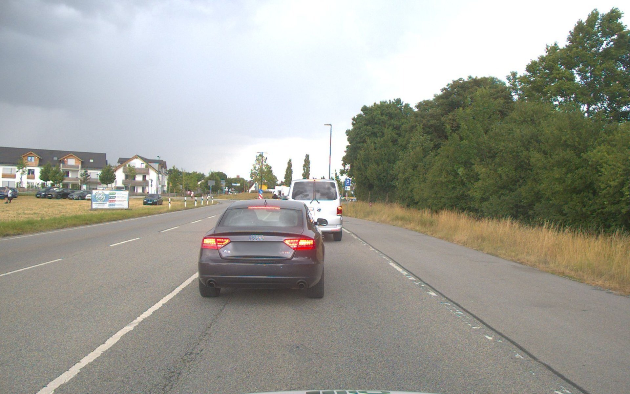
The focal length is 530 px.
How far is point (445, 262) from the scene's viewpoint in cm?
1273

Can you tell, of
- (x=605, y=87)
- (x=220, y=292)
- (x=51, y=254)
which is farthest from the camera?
(x=605, y=87)

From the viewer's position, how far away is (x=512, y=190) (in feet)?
95.5

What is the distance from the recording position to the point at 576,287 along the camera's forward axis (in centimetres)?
989

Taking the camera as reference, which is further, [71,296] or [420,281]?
[420,281]

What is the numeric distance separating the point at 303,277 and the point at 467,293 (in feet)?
10.2

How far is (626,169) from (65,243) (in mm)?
17772

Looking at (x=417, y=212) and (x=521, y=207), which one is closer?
(x=521, y=207)

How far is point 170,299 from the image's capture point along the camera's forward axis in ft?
25.1

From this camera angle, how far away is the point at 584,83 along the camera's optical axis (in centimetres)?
3329

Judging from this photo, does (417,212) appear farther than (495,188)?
Yes

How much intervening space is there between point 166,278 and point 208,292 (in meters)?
2.23

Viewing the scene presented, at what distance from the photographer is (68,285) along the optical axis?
28.9ft

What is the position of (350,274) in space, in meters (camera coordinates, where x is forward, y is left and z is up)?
(10.26, -0.59, -1.48)

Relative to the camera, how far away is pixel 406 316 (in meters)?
6.82

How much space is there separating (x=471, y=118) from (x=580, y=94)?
23.1 ft

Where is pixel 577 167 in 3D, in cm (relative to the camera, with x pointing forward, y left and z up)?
(2106, -1023, 98)

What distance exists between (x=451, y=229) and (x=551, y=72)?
57.8 feet

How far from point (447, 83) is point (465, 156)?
23.5m

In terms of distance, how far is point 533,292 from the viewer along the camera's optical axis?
899 centimetres

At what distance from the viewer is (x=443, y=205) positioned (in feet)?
109

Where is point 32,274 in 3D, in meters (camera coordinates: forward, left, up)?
(9.73, 5.27, -1.41)

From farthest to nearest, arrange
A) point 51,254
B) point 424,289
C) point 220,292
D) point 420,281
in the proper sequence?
1. point 51,254
2. point 420,281
3. point 424,289
4. point 220,292
